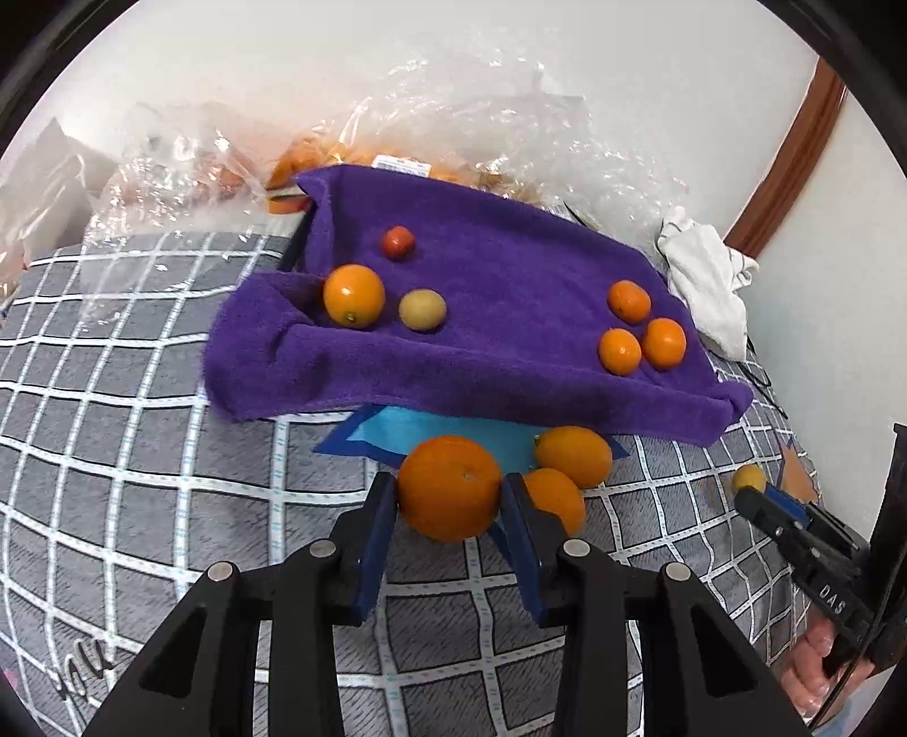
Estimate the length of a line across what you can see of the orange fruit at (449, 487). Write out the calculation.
True size ~ 3.8 cm
Opposite edges: (449, 435), (449, 541)
Apparent size = 541 - 435 = 106 px
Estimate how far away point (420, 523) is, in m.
0.12
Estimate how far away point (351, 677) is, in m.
0.09
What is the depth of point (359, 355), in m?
0.14
